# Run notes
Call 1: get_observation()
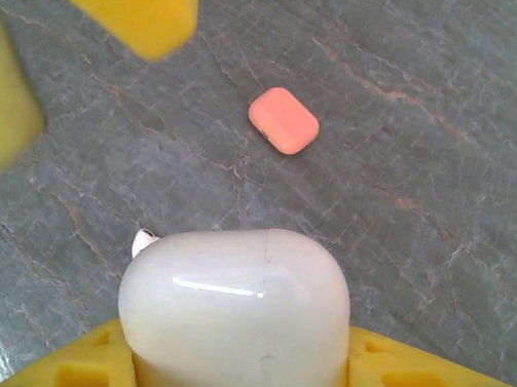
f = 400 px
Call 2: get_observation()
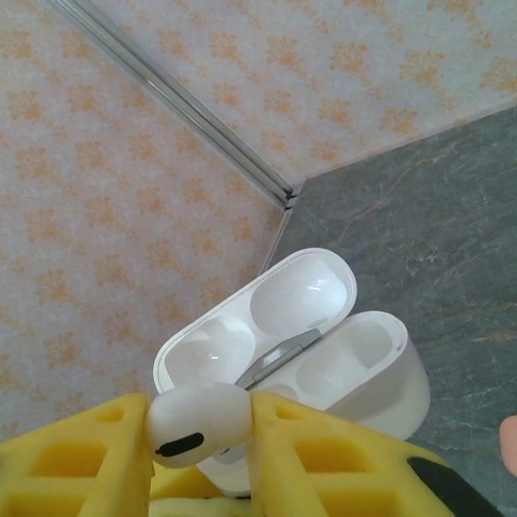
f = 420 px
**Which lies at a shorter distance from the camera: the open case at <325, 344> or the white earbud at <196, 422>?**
the white earbud

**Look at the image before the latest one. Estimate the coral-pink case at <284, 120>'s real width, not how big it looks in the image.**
6.0 centimetres

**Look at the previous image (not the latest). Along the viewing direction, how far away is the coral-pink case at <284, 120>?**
34.3 centimetres

